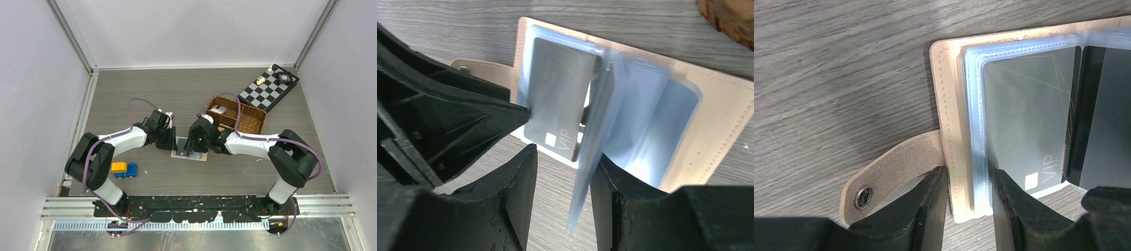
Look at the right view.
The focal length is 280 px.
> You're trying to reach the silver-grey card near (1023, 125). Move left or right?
It's right for the silver-grey card near (1023, 125).
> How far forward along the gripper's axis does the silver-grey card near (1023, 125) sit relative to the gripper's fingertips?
Approximately 17 mm.
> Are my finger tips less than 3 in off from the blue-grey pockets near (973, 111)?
Yes.
